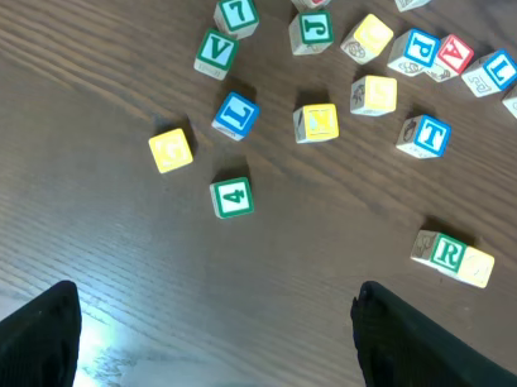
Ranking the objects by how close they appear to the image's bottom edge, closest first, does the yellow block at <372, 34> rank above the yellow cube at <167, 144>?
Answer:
no
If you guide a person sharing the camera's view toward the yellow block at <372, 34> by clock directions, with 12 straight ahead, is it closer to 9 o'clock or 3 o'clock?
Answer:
3 o'clock
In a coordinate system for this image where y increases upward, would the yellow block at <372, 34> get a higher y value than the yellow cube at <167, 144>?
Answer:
yes
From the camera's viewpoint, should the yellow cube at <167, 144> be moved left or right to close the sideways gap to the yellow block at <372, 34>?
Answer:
right
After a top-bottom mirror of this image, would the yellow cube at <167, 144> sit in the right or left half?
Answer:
left
